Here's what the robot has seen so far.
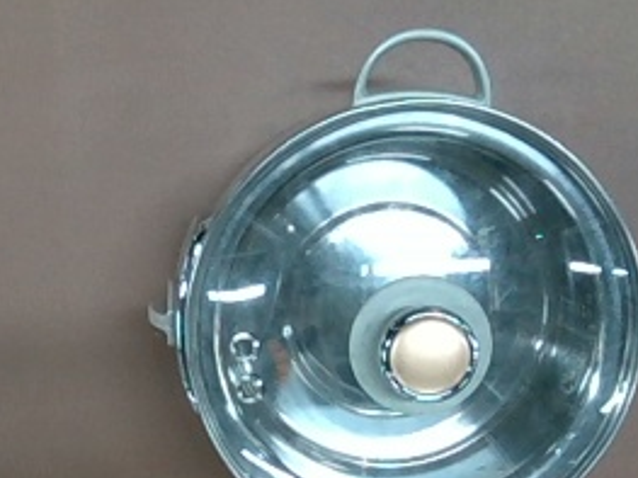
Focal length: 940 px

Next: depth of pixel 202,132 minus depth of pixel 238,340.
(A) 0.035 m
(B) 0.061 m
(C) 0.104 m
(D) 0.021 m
C
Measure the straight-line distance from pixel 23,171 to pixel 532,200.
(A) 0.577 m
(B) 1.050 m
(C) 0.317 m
C
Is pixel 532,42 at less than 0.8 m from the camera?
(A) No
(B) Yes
B
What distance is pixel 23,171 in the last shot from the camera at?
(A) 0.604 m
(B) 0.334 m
A
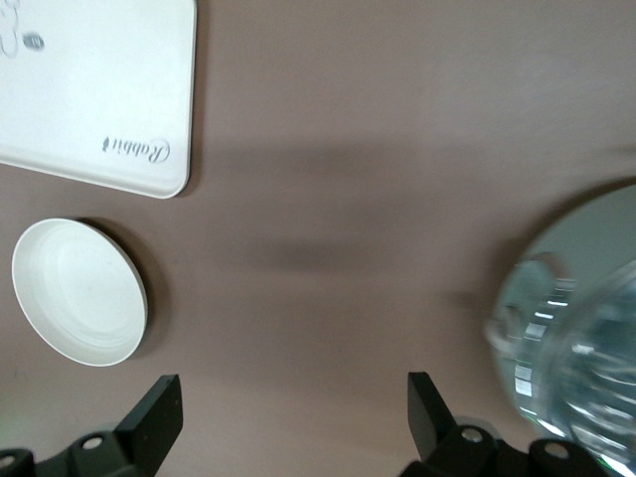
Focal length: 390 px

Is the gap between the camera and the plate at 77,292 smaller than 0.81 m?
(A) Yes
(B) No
A
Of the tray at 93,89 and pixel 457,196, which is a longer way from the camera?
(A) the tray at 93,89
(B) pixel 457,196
A
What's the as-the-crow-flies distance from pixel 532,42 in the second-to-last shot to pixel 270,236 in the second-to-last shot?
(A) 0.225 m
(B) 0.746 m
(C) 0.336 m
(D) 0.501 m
A
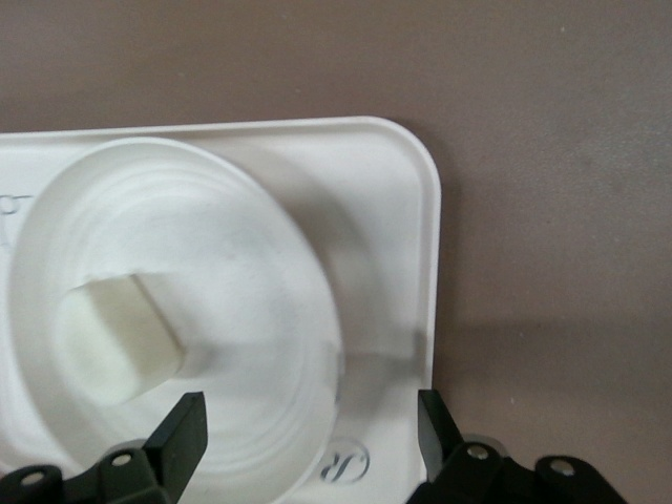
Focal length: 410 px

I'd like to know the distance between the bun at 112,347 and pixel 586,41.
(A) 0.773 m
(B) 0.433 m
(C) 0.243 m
C
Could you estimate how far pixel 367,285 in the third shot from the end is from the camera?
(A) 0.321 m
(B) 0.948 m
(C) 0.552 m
C
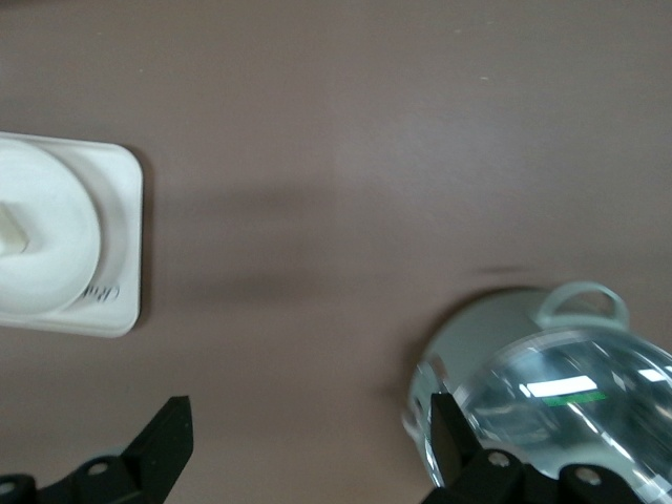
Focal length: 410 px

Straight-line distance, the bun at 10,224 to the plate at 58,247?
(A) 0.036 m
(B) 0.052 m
B
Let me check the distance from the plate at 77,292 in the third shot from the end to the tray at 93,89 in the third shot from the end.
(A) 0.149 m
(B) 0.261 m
B
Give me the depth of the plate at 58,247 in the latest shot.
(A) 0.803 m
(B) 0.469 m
B
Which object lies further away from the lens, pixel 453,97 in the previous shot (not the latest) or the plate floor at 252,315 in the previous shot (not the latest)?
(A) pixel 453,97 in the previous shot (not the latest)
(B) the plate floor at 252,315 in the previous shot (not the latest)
B
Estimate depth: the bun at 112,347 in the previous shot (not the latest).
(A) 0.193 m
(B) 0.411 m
A
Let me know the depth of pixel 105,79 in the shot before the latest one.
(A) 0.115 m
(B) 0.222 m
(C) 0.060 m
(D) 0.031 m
B
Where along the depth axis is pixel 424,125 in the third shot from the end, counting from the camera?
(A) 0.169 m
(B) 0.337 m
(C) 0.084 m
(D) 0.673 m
B
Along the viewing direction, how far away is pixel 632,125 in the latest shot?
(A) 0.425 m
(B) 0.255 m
A
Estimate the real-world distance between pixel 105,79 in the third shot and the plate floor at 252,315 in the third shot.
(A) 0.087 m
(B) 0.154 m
B
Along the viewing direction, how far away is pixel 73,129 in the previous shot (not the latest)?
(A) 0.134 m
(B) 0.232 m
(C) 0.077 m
B
